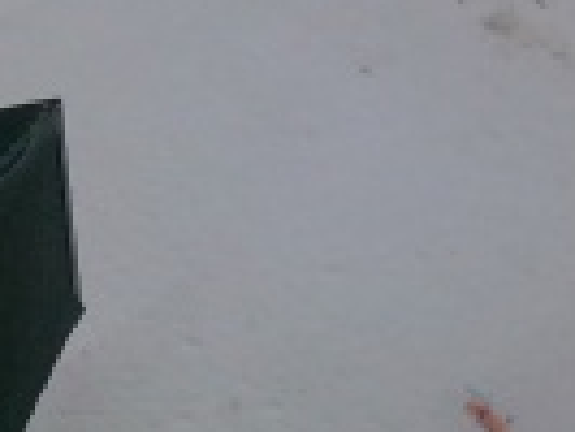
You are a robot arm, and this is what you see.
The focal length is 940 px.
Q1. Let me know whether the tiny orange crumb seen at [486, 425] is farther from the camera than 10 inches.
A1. No

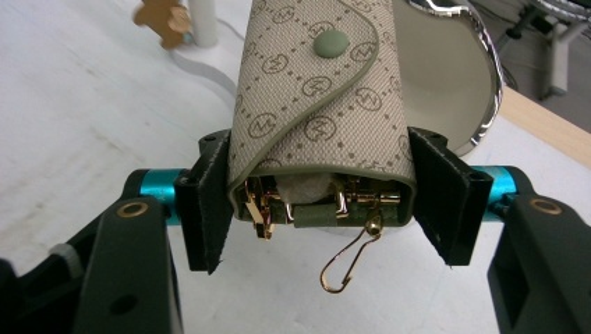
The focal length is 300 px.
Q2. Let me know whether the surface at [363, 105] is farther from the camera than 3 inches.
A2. Yes

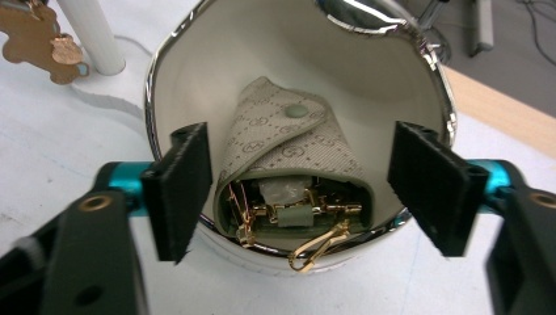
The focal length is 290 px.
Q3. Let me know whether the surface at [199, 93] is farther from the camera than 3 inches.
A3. Yes

